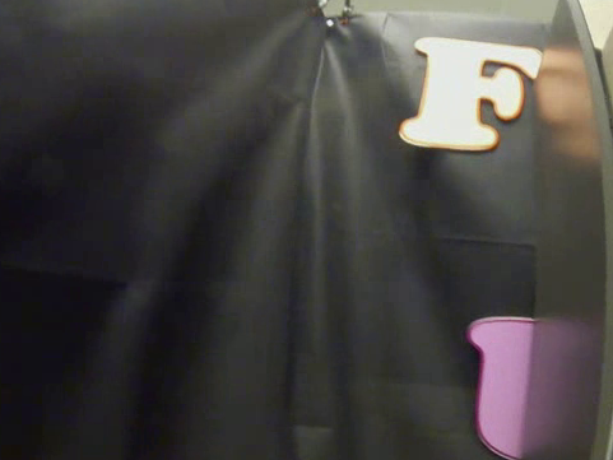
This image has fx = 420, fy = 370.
Question: Please report the distance between the lens and the spot at column 153, row 218.
Answer: The spot at column 153, row 218 sits 41.2 centimetres from the camera.

Question: How far are the spot at column 82, row 288 and the spot at column 435, row 432 from each other?
Answer: The segment joining the spot at column 82, row 288 and the spot at column 435, row 432 has a length of 57.7 centimetres.

Question: I'm trying to figure out if the spot at column 82, row 288 or the spot at column 435, row 432 is closer to the camera. Which?
Answer: Measured from the camera, the closer of the spot at column 82, row 288 and the spot at column 435, row 432 is the spot at column 82, row 288.

Question: Farther one, the spot at column 261, row 92 or the spot at column 84, row 302?
Answer: Of the spot at column 261, row 92 and the spot at column 84, row 302, the one farther from the camera is the spot at column 261, row 92.

Question: what depth is the spot at column 430, row 365 at
Answer: The depth at the spot at column 430, row 365 is 60.2 centimetres.

